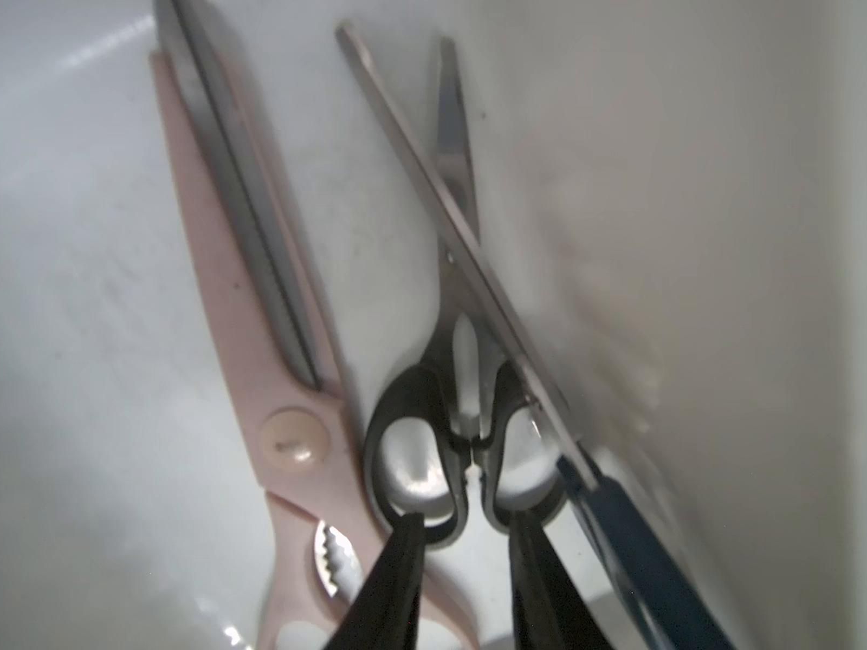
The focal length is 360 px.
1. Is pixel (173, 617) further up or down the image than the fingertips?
down
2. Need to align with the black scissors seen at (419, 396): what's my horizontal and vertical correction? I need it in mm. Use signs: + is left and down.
13, -29
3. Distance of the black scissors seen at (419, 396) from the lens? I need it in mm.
97
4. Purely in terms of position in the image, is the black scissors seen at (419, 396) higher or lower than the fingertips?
higher
